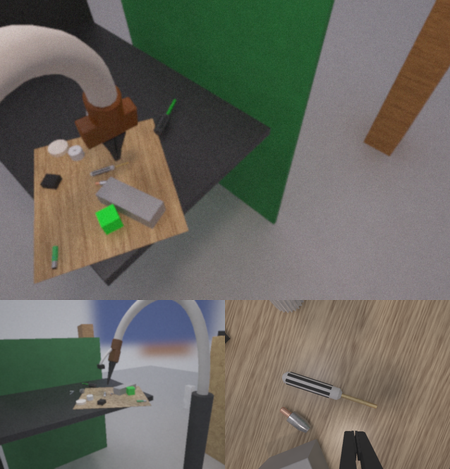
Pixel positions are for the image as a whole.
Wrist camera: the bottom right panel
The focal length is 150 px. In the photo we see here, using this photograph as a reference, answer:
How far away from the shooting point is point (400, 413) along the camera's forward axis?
5.39 inches

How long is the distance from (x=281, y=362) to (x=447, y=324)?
0.16 meters

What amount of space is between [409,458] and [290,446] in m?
0.11

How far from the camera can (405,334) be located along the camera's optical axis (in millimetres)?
136

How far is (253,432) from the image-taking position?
0.467 feet

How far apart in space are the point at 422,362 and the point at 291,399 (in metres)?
0.13

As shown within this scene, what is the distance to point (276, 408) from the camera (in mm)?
141

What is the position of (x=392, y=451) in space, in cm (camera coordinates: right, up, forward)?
(5.1, -6.2, 13.8)

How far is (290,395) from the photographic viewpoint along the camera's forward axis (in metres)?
0.14

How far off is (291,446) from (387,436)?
9.2 cm

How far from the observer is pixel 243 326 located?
14.1 cm

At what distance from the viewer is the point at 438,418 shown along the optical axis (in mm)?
136

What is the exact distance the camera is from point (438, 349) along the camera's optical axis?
135 millimetres

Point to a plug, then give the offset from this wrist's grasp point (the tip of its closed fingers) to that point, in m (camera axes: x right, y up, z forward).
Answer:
(296, 420), offset (-0.047, -0.001, 0.039)

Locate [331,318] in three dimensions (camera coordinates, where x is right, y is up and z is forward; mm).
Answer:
(-6, 62, 138)

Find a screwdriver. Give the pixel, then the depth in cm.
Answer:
(319, 388), 12.8 cm
